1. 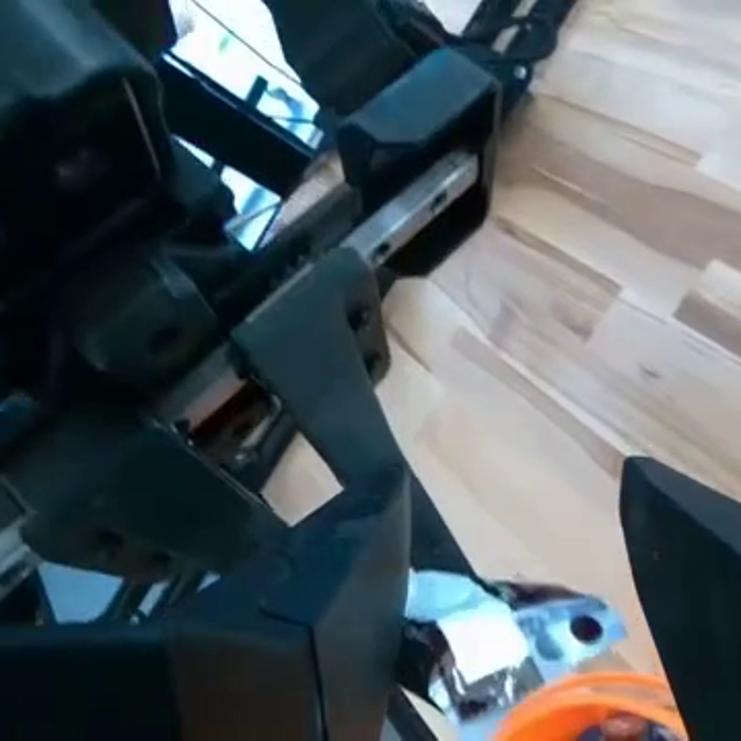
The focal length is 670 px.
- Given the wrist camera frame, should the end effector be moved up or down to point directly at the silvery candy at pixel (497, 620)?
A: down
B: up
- A
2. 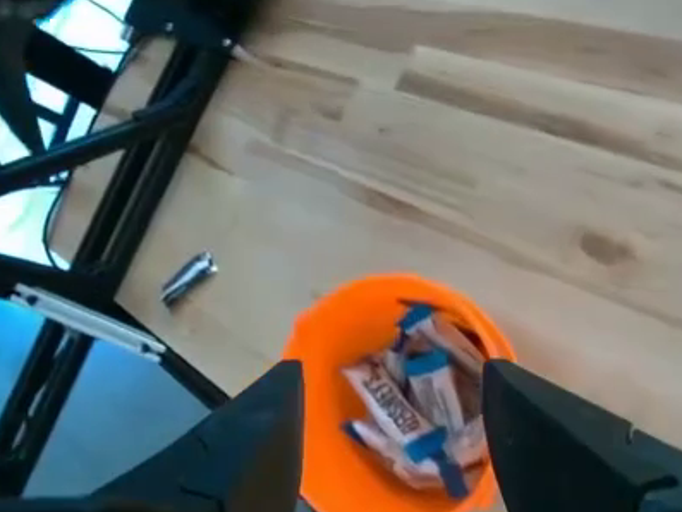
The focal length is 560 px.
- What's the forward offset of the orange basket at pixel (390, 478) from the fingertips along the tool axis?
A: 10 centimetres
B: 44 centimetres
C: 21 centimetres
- C
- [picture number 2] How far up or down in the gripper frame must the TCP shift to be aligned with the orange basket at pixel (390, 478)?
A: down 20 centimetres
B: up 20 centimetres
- A
